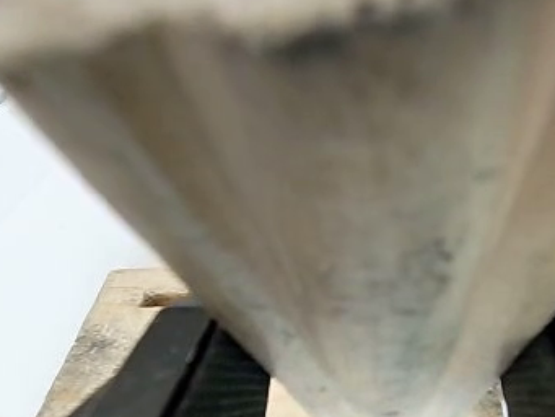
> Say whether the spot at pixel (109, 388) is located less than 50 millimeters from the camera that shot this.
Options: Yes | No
No
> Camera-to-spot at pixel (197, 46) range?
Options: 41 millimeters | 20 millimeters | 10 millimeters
41 millimeters
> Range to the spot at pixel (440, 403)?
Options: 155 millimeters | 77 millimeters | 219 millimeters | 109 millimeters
77 millimeters
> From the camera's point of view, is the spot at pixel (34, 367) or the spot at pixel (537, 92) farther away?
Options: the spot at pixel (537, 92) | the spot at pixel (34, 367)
the spot at pixel (34, 367)
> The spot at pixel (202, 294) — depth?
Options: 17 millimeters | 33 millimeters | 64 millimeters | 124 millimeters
64 millimeters
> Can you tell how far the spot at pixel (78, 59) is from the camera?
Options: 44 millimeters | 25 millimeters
44 millimeters
